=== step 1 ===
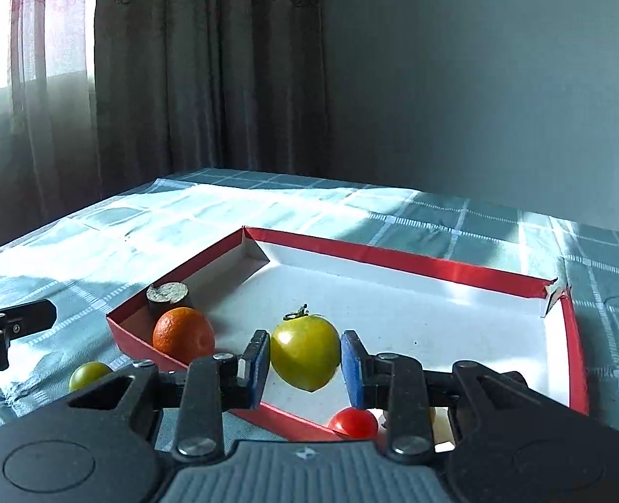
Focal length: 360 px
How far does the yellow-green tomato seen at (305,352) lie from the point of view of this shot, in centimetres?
12.7 centimeters.

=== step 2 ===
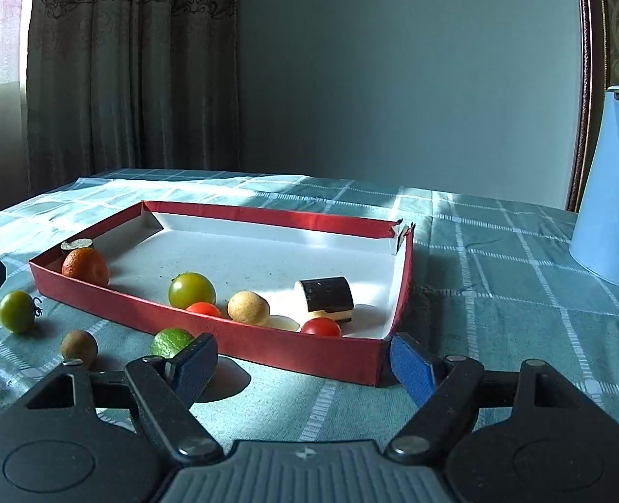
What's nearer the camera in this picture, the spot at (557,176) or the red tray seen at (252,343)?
The red tray seen at (252,343).

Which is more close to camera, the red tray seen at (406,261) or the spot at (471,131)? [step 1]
The red tray seen at (406,261).

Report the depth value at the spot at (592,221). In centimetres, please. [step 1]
81.2 centimeters.

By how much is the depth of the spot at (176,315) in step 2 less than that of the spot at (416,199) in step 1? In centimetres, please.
34.9 centimeters.

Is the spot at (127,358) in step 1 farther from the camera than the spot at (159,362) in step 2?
Yep.

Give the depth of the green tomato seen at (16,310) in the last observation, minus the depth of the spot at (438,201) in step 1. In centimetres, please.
-34.4 centimeters.

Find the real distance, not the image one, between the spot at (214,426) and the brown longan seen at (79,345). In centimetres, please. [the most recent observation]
10.6 centimeters.

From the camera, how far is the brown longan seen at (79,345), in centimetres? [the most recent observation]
19.6 centimeters.

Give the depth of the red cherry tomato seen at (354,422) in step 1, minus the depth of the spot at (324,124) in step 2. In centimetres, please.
-105.8 centimeters.

